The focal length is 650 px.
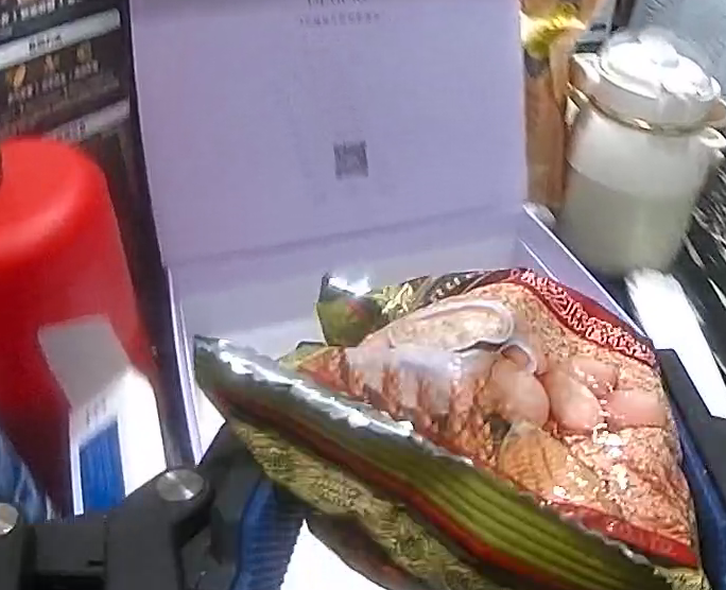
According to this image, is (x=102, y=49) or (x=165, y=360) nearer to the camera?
(x=102, y=49)

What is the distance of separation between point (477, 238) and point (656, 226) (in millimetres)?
119

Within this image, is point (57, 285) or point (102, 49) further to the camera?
point (102, 49)

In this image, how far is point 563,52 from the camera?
1.172ft

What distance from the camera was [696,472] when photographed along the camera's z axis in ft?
0.260

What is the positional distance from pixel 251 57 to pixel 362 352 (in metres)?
0.267

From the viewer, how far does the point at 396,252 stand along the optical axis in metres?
0.382

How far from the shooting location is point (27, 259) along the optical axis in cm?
21.5

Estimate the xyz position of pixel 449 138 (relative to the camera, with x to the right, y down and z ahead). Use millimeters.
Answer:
(49, -90, 365)

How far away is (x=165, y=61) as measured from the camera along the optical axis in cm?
30.8

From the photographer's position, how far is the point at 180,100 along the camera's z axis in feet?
1.040

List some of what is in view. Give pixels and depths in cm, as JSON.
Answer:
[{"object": "red canister", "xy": [6, 257], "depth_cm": 21.2}, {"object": "white lidded jar", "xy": [643, 151], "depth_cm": 35.7}, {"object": "open lilac box", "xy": [325, 66], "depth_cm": 33.1}]

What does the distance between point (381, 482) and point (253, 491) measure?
0.018 meters

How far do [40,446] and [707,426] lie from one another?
9.77 inches

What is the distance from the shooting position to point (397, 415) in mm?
84

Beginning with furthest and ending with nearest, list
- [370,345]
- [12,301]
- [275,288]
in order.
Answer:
1. [275,288]
2. [12,301]
3. [370,345]

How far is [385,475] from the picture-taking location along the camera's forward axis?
0.261 feet

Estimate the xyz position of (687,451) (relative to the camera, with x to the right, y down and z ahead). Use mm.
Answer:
(45, 24, 84)
